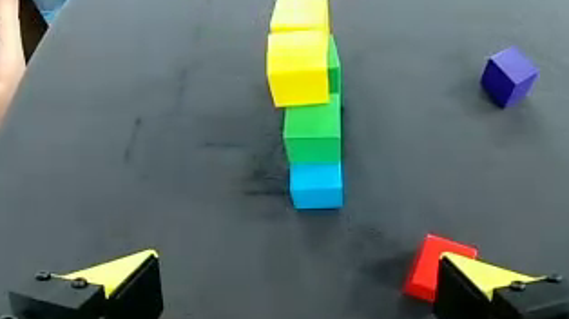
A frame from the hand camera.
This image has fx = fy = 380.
1. To help a person at the camera spot the purple cube seen at 510,75, should I tell them it's right or left of the blue cube seen at 318,183?
right
2. Turn the picture a full 360 degrees. Is the purple cube seen at 510,75 now to the left or right of the yellow cube seen at 298,55?
right
